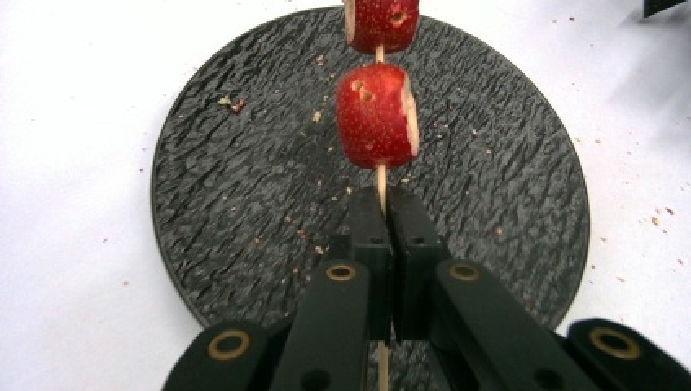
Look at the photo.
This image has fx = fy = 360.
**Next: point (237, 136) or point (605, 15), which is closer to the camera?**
Point (237, 136)

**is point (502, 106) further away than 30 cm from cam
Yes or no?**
No

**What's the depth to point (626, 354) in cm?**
5.4 cm

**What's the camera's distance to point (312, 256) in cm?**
16.1 cm

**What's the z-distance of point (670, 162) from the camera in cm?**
21.8 cm

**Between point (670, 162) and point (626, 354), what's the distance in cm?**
23.3 cm

